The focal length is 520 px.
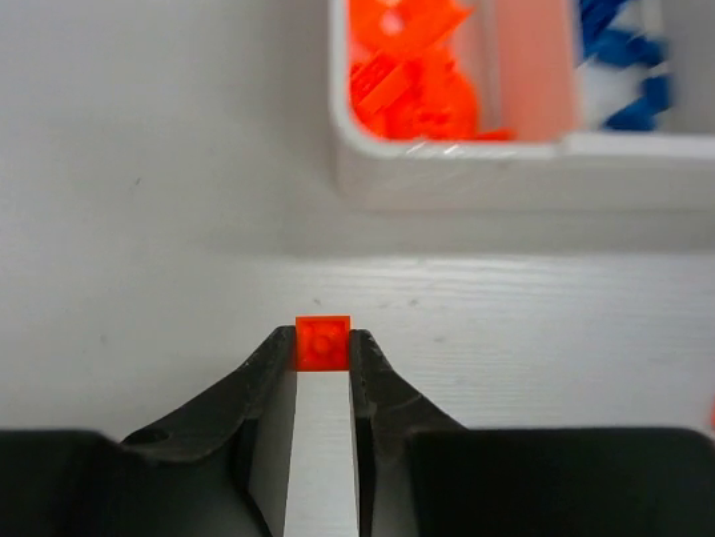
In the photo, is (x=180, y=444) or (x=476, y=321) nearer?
(x=180, y=444)

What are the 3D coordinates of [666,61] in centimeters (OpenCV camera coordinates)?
(15.1, -10.0, 25.6)

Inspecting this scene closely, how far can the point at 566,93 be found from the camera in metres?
0.186

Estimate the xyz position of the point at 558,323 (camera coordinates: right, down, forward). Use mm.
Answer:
(94, 26, 244)

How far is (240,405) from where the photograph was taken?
0.292 ft

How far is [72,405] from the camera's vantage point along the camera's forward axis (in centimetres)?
20.8

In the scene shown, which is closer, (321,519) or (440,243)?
(321,519)

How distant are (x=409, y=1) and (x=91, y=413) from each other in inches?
8.80

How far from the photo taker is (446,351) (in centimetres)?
23.4

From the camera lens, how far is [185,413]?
0.086 meters

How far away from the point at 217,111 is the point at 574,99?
0.148m

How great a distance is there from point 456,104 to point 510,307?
95 millimetres

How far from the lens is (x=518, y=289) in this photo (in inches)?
9.57

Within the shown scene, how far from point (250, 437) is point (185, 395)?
155 mm

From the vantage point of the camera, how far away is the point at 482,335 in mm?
238

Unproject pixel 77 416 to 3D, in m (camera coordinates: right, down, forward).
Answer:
(-0.114, 0.060, 0.208)

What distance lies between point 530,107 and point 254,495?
7.56 inches

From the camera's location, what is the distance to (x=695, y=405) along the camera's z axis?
24.8 centimetres

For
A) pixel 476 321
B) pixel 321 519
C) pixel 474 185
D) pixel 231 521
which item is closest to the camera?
pixel 231 521

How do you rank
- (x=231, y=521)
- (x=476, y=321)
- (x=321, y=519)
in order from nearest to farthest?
(x=231, y=521) < (x=321, y=519) < (x=476, y=321)

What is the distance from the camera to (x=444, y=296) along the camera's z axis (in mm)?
237

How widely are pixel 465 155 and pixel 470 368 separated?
0.385ft

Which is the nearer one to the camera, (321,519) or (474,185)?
(474,185)
